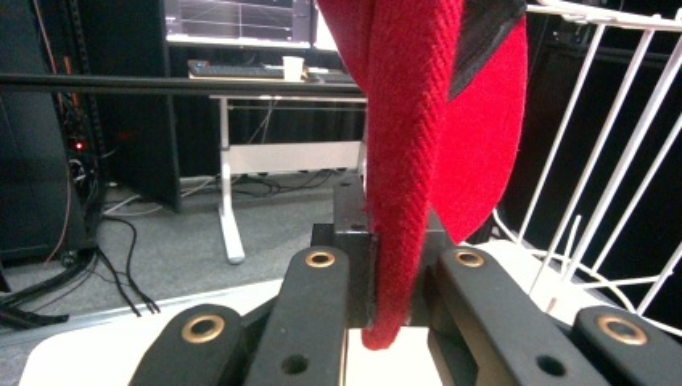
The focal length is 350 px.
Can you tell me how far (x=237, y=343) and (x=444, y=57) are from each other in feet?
0.20

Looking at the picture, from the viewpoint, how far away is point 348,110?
2.06 metres

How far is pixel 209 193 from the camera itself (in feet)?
6.45

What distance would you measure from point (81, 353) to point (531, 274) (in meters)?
0.69

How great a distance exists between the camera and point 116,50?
139.1cm

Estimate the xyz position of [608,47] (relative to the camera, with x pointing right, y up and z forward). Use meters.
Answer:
(0.920, 0.502, 1.189)

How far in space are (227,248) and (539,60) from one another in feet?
5.04

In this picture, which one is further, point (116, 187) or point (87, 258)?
point (116, 187)

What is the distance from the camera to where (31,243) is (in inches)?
48.88

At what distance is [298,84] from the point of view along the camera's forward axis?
3.468 feet

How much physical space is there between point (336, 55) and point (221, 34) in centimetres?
51.6

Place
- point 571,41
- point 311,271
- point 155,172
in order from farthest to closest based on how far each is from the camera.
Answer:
point 155,172 → point 571,41 → point 311,271

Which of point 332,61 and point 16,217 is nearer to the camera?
point 16,217

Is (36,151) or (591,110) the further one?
(591,110)

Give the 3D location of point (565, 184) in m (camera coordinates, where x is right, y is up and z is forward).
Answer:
(0.901, 0.037, 1.393)

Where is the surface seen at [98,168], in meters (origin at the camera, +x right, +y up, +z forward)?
(-1.201, 0.126, 1.719)

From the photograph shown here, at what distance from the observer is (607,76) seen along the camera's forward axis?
3.963 feet

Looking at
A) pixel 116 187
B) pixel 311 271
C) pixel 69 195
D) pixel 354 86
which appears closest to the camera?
pixel 311 271

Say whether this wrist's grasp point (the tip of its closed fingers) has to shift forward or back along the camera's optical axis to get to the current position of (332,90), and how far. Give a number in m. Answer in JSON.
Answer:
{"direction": "forward", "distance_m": 0.986}

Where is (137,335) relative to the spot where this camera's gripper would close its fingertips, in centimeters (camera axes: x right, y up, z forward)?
(-26.2, -17.4, 31.8)

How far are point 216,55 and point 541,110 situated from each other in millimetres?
1355

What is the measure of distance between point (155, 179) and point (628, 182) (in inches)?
72.77

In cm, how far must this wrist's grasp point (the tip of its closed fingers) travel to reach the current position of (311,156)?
170.0

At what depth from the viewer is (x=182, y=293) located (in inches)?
51.00

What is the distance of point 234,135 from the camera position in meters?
1.78

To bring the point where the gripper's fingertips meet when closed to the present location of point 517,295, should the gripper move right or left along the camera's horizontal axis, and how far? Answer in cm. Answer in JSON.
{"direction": "right", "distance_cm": 2.3}

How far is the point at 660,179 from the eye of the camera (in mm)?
1079
